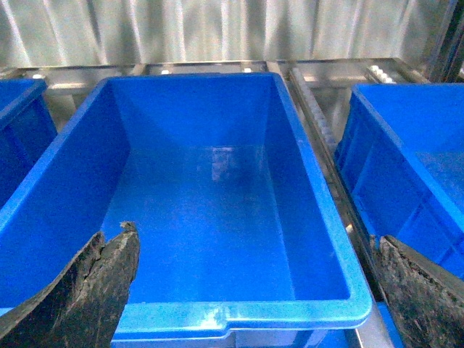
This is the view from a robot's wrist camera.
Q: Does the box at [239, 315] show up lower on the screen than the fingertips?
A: yes
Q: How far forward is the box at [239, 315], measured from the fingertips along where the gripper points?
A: about 2.3in
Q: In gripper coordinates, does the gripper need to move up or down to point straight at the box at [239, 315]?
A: down
